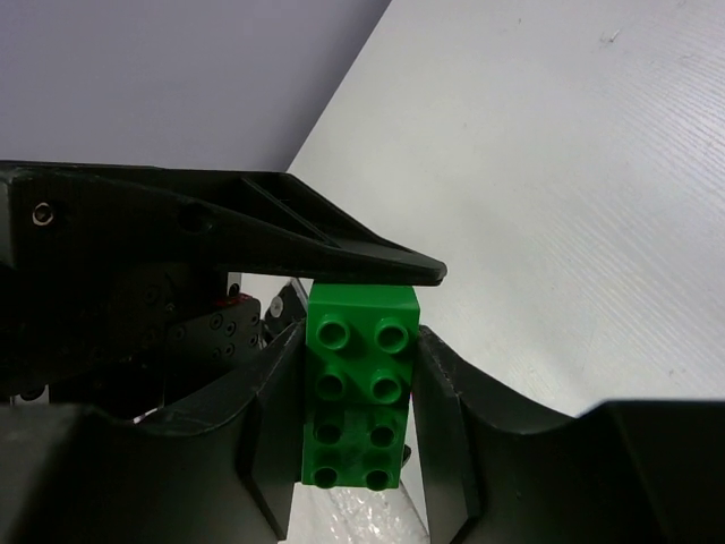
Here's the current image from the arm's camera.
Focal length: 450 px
point [715, 338] → point [468, 341] length (inches): 7
point [273, 124] ↔ point [465, 368] distance (inches): 25
distance point [27, 194] to point [471, 99] (inches): 17
point [715, 338] distance from viewpoint (inches): 11
point [471, 99] depth (inches): 18
depth at point [27, 194] (inches): 4
